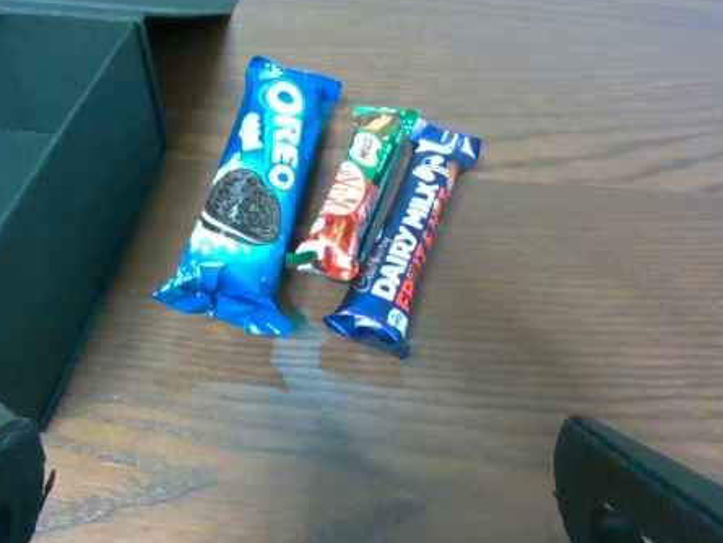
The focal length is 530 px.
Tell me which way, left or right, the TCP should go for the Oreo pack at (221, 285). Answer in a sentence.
I'd say left.
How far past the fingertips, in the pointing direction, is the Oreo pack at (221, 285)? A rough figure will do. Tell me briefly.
Approximately 12 centimeters.
